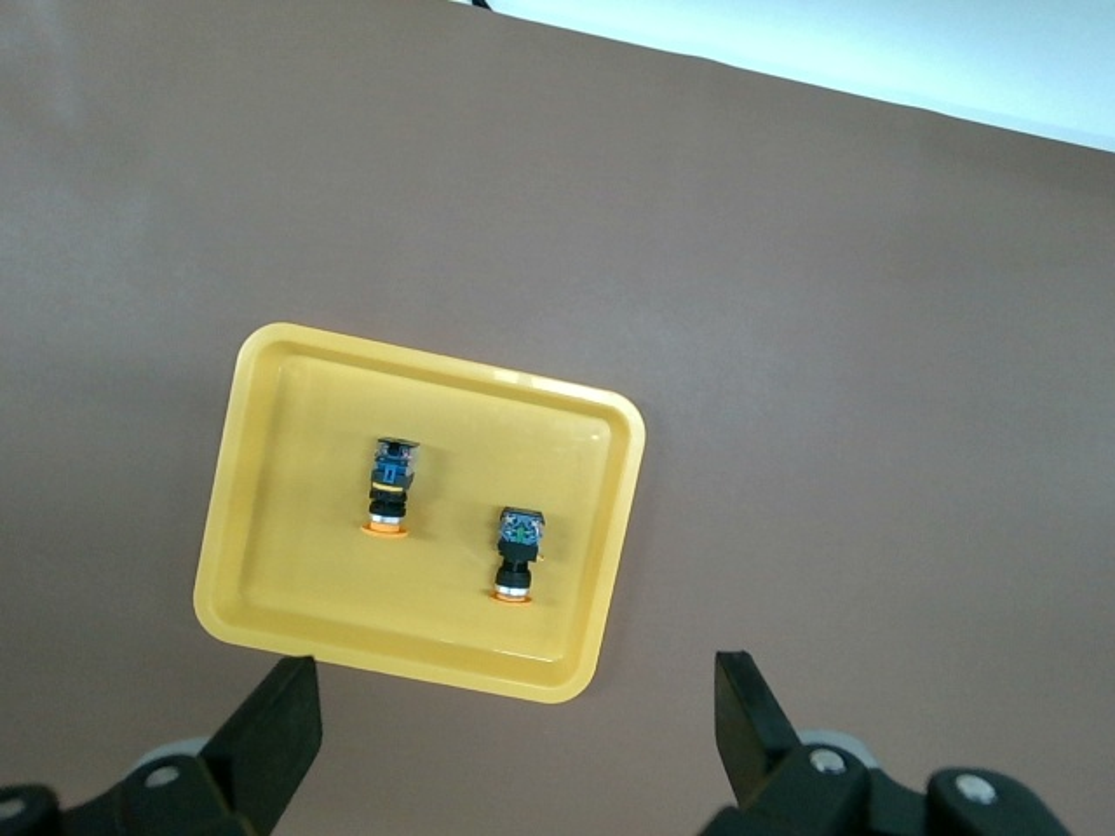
Q: From this vantage point, how far off is the yellow tray at (x=291, y=579)?
A: 57.2cm
Q: The yellow tray at (x=291, y=579) width?
A: 33.2cm
